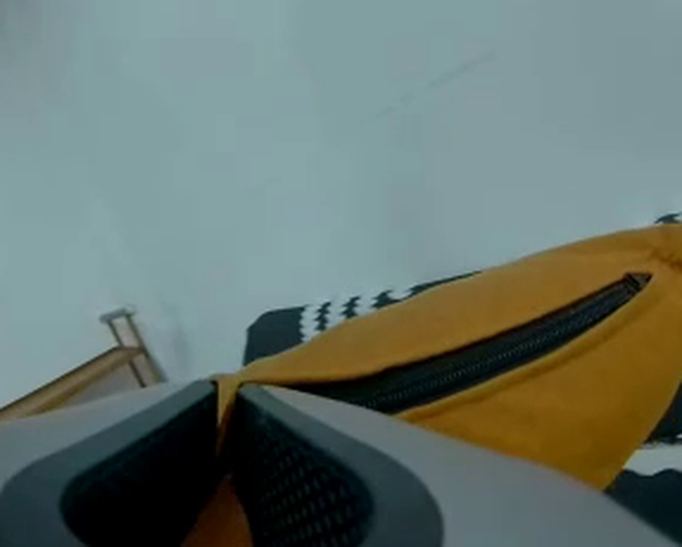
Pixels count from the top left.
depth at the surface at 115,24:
0.692 m
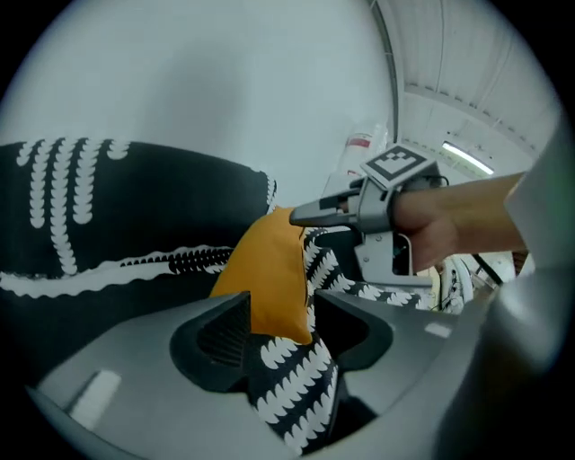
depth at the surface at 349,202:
0.144 m
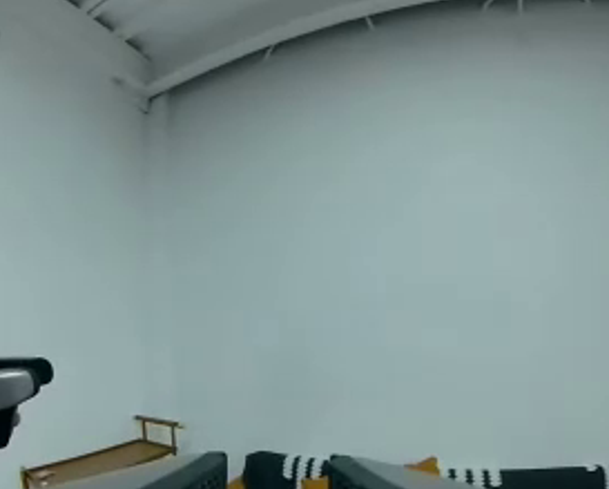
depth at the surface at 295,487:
1.221 m
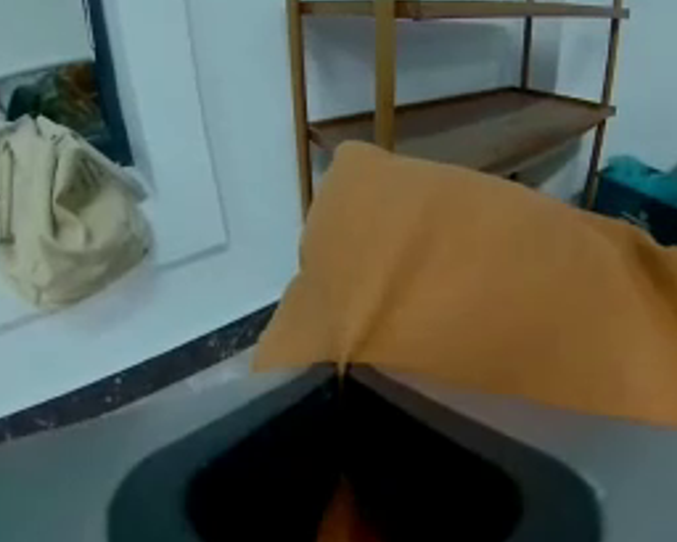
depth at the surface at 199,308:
0.749 m
